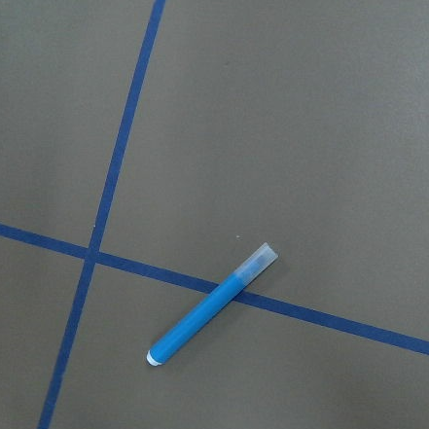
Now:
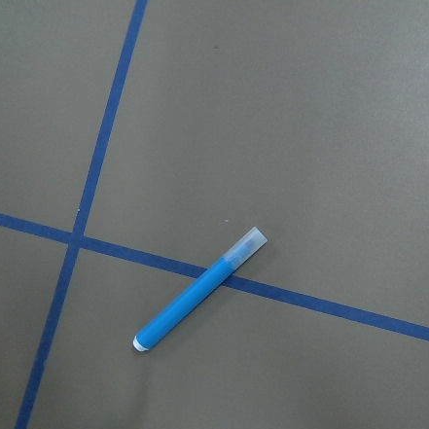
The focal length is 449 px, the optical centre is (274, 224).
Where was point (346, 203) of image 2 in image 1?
[357, 219]
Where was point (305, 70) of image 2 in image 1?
[316, 85]
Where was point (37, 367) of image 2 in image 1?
[55, 379]
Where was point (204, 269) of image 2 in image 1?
[216, 285]
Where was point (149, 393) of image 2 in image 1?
[162, 406]
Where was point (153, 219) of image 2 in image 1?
[166, 235]
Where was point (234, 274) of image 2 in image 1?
[245, 290]
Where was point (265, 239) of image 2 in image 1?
[275, 255]
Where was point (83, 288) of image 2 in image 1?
[99, 302]
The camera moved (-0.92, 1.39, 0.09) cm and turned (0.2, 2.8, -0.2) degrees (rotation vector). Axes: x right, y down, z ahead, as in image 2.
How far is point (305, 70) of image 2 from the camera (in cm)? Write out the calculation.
In image 1: (316, 85)
Lens distortion: small
With the camera's turn undone = (316, 85) rotated by (-0.2, -2.8, 0.2) degrees = (294, 87)
Shift in y = 87 − 70 = 17 px
Pixels from centre = 87 − 224 = -137 px
Depth = (focal length × move down − pixels from centre × move ahead) / shift = (449 × 1.39 − (-137) × 0.09) / 17 = (624.11 − (-12.33)) / 17 = 636.44 / 17 = 37.4 cm
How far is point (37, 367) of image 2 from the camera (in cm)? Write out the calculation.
In image 1: (55, 379)
Lens distortion: small
With the camera's turn undone = (55, 379) rotated by (-0.2, -2.8, 0.2) degrees = (26, 384)
Shift in y = 384 − 367 = 17 px
Pixels from centre = 384 − 224 = 160 px
Depth = (focal length × move down − pixels from centre × move ahead) / shift = (449 × 1.39 − 160 × 0.09) / 17 = (624.11 − 14.4) / 17 = 609.71 / 17 = 35.9 cm
